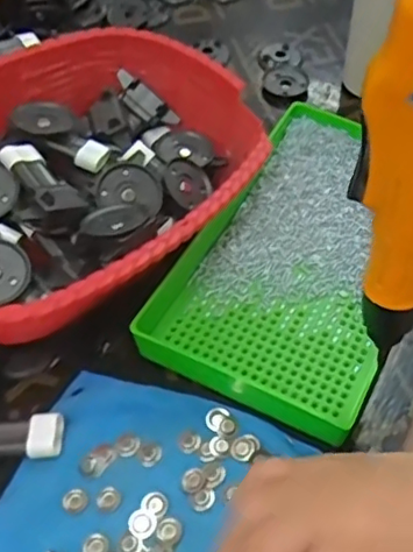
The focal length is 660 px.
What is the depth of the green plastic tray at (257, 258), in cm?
46.1
